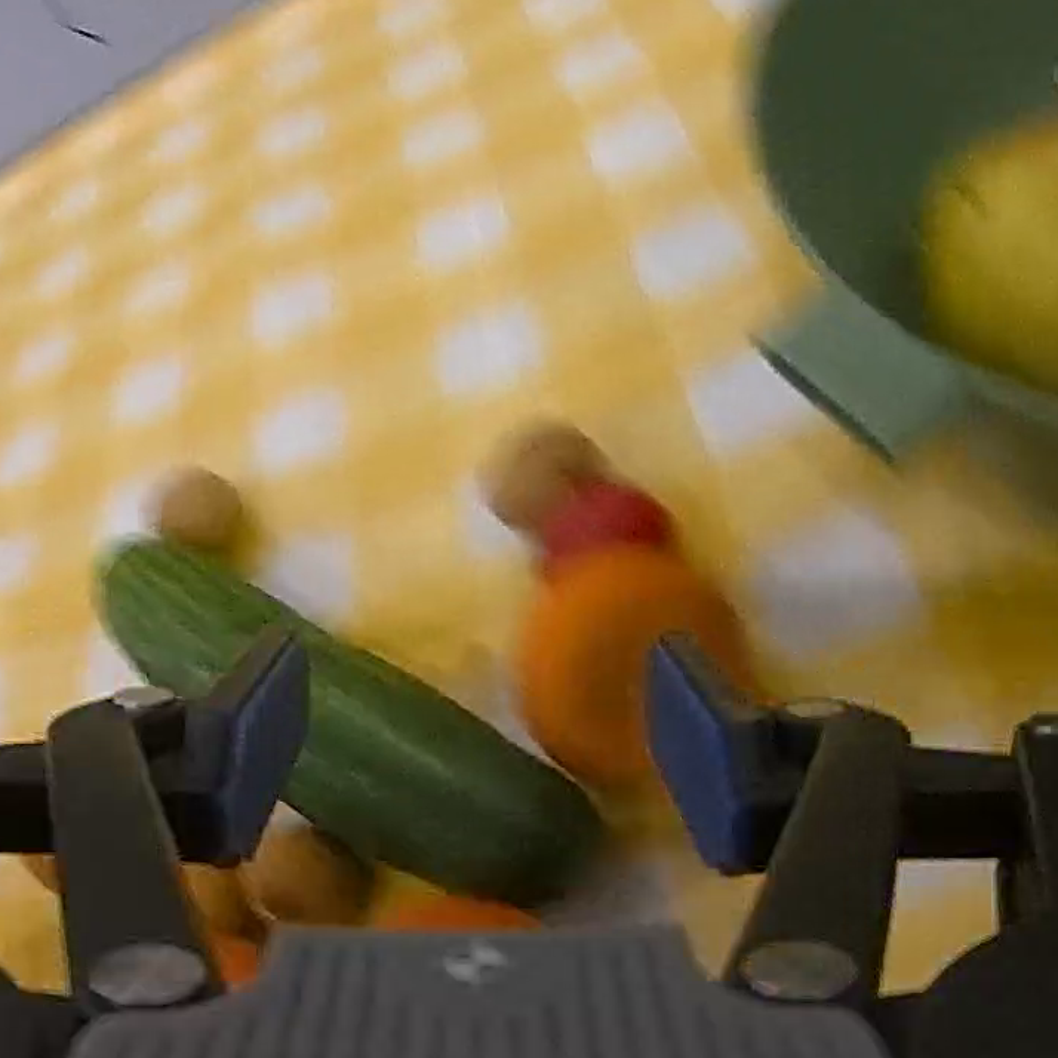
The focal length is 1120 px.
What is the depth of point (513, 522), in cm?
25.1
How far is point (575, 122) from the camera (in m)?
0.357
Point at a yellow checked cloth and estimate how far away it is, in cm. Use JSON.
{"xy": [457, 191], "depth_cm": 36.2}
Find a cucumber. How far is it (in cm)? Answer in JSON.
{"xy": [399, 774], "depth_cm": 19.6}
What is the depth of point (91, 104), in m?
1.706
